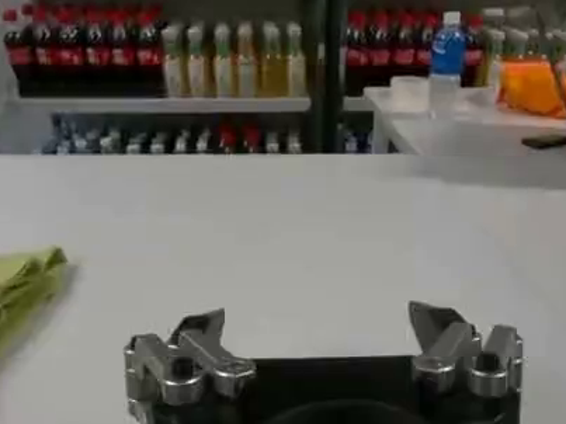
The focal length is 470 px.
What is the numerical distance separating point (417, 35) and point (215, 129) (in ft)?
2.34

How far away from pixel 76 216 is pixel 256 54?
39.26 inches

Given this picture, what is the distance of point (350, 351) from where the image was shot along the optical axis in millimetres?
333

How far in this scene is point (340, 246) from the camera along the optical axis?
474 millimetres

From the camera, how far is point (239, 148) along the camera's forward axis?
4.891 feet

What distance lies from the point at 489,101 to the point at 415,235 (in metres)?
0.80

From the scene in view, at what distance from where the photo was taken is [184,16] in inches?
63.96

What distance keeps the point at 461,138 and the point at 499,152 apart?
0.09m

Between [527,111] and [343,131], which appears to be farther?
[343,131]

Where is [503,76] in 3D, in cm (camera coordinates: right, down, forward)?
(50.7, -31.1, 104.2)

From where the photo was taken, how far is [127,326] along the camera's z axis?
363 mm

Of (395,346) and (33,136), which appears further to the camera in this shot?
(33,136)

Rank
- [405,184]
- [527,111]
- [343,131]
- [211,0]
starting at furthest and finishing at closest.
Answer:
1. [211,0]
2. [343,131]
3. [527,111]
4. [405,184]

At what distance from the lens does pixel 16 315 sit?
37.7 cm

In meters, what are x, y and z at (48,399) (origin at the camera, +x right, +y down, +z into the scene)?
(-0.148, 0.119, 0.299)

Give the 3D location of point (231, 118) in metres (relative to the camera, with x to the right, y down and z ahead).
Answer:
(-0.171, -0.310, 1.567)

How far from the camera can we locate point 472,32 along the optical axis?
1.41 metres

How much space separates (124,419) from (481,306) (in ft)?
0.92

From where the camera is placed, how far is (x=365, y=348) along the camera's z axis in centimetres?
33.6

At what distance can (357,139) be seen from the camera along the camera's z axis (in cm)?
151.7

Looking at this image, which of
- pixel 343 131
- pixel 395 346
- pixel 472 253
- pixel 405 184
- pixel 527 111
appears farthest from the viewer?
pixel 343 131

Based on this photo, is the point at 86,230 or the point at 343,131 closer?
the point at 86,230

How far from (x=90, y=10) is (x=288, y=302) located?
1.36 m
